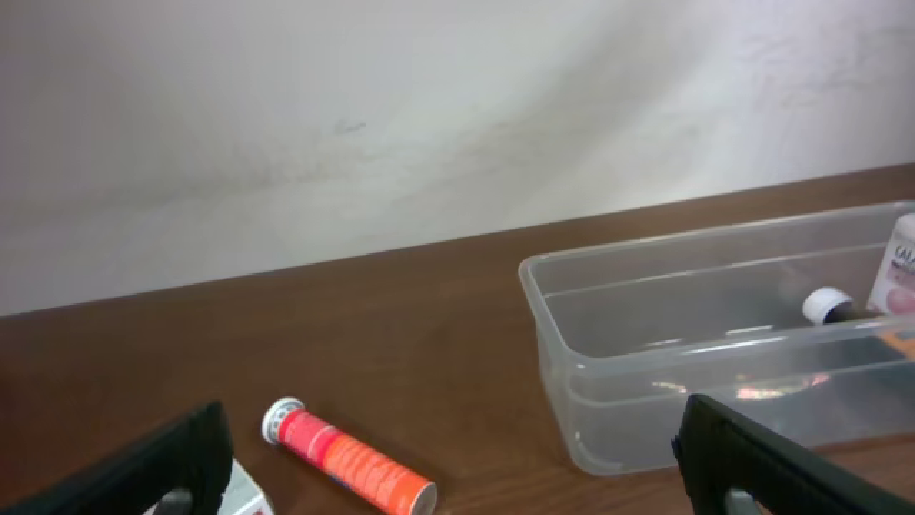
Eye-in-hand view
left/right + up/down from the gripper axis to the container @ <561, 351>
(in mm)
56mm to the right / 84mm down
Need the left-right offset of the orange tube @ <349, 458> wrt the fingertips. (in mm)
69mm to the left
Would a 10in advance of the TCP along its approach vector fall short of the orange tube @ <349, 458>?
No
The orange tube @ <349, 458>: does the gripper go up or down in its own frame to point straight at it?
Down
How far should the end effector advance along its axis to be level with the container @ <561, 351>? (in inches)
5.3in
